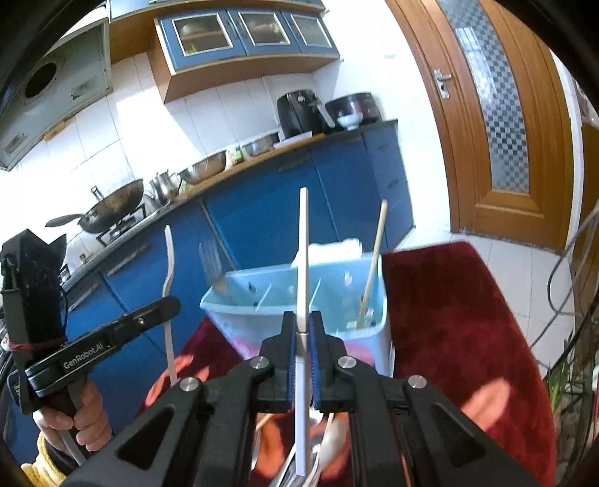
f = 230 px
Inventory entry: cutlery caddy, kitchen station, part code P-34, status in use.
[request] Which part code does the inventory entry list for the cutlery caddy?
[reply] The part code listed is P-34.
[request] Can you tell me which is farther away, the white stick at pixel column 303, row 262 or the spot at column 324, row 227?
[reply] The spot at column 324, row 227, it's more distant.
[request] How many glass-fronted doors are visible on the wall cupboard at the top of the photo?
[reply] There are three glass-fronted doors.
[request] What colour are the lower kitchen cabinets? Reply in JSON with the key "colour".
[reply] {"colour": "blue"}
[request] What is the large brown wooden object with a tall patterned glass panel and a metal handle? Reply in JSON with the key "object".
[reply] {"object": "door"}
